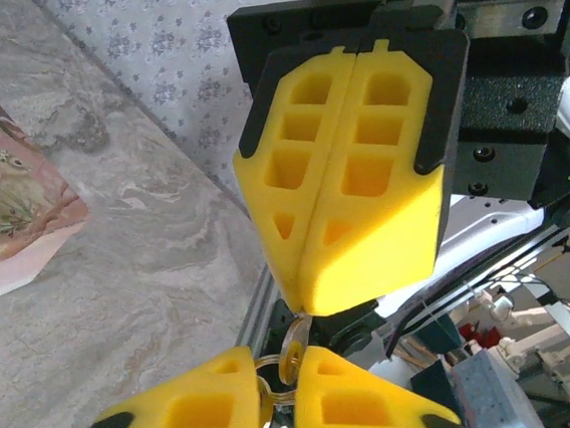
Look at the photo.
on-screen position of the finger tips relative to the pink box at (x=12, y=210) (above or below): below
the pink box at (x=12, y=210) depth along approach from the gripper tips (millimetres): 152
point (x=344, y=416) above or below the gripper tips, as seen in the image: below
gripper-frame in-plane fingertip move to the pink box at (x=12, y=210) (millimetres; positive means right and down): [-161, 27]
